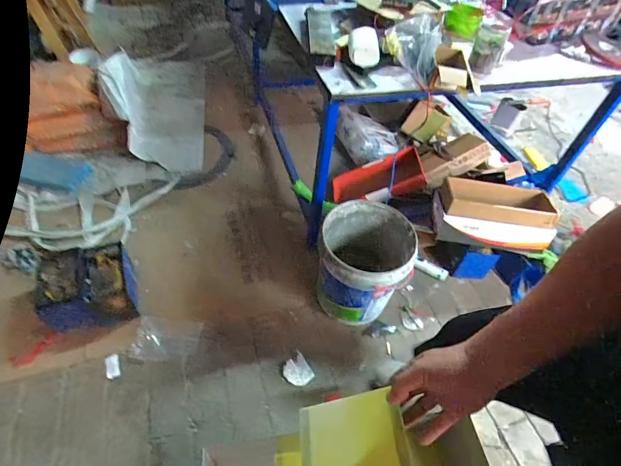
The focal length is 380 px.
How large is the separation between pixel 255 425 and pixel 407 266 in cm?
65.8

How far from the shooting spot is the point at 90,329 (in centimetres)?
127.6

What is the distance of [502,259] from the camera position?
1404 mm

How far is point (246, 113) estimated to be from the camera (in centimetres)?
199.4

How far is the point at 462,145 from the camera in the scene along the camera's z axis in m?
1.611

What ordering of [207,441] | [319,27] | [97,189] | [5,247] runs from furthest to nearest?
[97,189], [5,247], [319,27], [207,441]

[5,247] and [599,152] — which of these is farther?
[599,152]

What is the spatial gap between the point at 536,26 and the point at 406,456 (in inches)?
51.39

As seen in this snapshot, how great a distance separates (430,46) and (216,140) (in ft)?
4.346

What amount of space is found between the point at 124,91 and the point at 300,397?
1.688 metres

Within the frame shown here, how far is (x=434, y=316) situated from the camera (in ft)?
4.511

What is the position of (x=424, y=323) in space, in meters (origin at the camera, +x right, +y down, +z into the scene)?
(0.410, 0.326, 1.351)

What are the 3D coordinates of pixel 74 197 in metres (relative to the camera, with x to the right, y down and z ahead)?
(-1.039, -0.157, 1.655)

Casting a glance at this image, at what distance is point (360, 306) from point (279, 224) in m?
0.529

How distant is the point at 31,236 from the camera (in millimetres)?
1500

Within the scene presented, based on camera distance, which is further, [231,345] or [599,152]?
[599,152]

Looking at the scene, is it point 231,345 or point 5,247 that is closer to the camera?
point 231,345

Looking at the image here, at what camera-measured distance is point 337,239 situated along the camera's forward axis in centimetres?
133.2

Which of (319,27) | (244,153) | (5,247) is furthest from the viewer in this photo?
(244,153)

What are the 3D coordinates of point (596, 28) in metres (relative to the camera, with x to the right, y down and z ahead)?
(1.011, -0.722, 1.327)

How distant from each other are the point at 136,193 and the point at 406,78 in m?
1.307

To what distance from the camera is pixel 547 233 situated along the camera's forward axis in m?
1.293

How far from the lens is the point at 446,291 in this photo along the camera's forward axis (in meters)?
1.499
